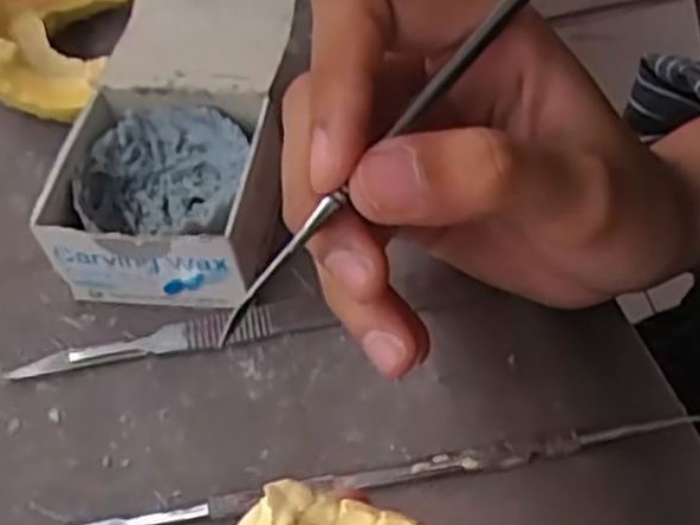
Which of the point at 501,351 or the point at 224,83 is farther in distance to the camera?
the point at 224,83

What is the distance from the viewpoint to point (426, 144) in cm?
17.0

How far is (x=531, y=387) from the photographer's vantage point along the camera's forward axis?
9.06 inches

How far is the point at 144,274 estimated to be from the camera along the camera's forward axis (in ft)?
0.805

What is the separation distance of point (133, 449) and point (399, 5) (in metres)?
0.133

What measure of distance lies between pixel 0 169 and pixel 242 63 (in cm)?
9.2

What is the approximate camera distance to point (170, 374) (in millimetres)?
245

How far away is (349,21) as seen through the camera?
17.4 cm

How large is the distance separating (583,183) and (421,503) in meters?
0.089

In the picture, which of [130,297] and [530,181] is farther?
[130,297]

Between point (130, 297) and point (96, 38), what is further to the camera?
point (96, 38)

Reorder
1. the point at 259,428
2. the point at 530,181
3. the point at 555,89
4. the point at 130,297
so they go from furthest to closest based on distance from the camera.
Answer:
the point at 130,297
the point at 259,428
the point at 555,89
the point at 530,181

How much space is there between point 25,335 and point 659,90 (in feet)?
0.780

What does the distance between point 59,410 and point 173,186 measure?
0.073 meters

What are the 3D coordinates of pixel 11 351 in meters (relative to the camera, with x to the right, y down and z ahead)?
(-0.095, 0.025, 0.255)

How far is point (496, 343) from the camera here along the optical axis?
238 millimetres

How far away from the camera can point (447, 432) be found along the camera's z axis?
22.5cm

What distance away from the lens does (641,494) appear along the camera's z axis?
8.52 inches

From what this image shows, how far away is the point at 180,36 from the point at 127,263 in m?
0.082

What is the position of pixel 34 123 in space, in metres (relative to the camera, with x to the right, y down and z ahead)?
(-0.108, -0.048, 0.307)

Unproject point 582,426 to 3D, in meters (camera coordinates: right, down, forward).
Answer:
(0.060, 0.042, 0.219)

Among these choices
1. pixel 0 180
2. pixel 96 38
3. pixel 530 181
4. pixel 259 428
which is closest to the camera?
pixel 530 181

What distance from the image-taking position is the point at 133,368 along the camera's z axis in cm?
24.7
